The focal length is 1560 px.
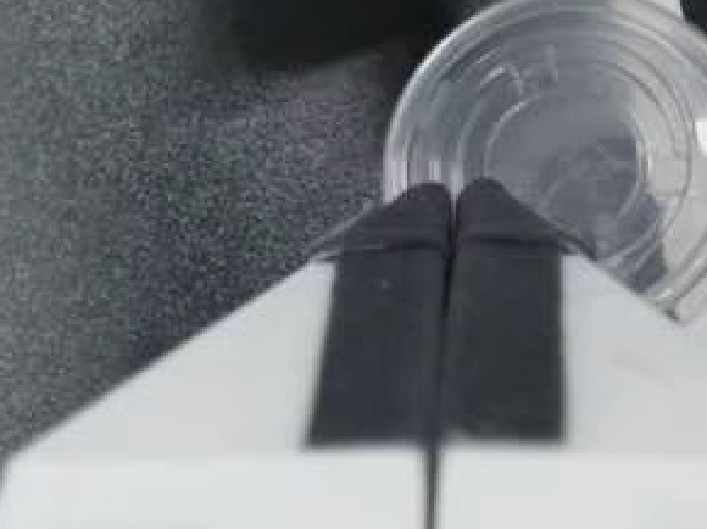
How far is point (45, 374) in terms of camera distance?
0.778 ft

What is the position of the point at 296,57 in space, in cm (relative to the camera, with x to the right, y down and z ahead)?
(-0.9, -3.2, 23.7)

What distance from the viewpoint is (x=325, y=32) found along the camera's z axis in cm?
23.7

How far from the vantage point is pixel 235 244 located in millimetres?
233

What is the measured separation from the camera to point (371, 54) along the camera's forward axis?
23.4 cm

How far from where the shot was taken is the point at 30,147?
9.75 inches

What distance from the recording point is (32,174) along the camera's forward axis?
246 mm

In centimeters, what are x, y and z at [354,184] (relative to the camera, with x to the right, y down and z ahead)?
(0.0, -1.2, 22.9)

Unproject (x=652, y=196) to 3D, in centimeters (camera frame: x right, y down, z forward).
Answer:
(3.7, -0.9, 19.3)

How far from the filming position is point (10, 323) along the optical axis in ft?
0.79

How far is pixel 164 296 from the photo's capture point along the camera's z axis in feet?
0.77

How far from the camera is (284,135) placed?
23.5 centimetres

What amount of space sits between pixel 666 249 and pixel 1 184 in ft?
0.36
